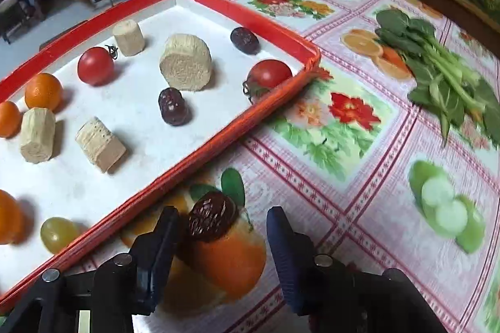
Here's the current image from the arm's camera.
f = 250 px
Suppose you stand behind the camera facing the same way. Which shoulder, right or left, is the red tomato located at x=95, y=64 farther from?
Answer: Right.
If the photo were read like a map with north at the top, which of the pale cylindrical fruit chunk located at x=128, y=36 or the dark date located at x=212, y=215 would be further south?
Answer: The dark date.
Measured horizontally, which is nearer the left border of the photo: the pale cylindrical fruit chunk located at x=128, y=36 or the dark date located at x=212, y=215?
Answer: The pale cylindrical fruit chunk.
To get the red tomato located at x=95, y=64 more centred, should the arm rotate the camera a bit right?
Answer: No.
